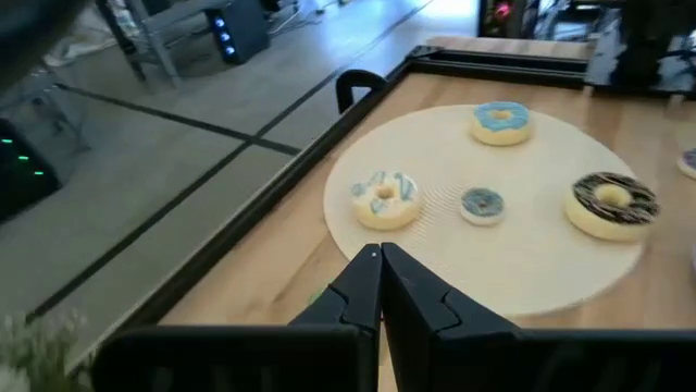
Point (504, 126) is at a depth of 0.477 metres.
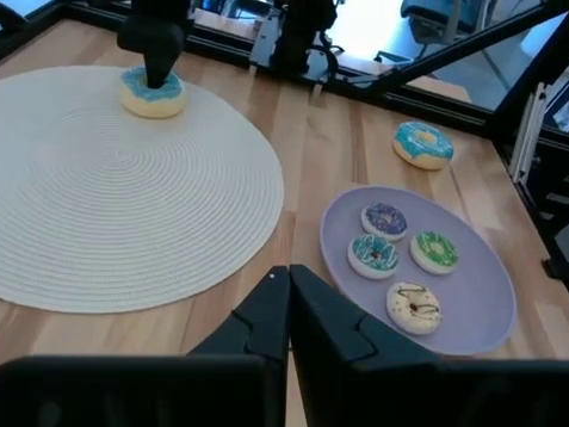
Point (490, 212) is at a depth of 0.519 metres.
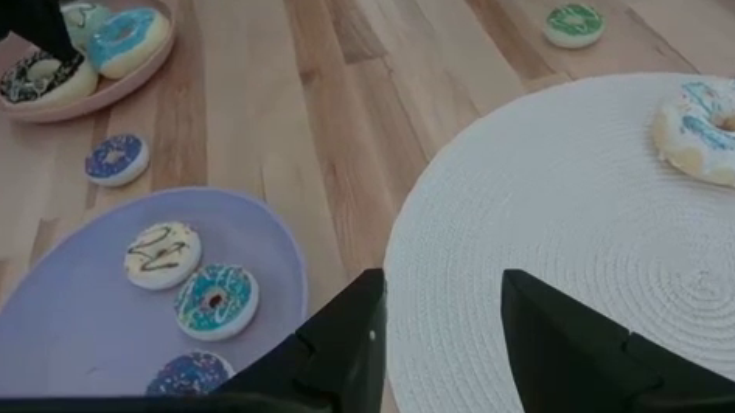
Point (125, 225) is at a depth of 0.355 metres.
